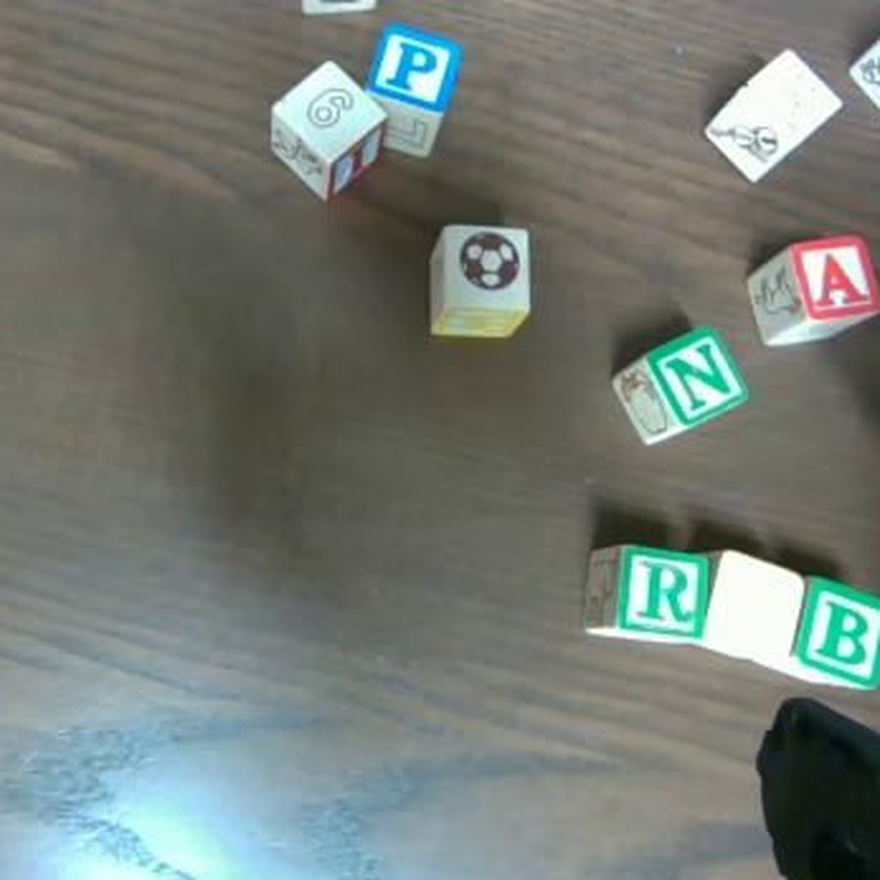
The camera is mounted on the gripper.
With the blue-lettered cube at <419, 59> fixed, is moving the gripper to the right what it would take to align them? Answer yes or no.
yes
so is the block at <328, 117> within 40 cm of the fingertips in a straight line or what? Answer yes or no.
yes
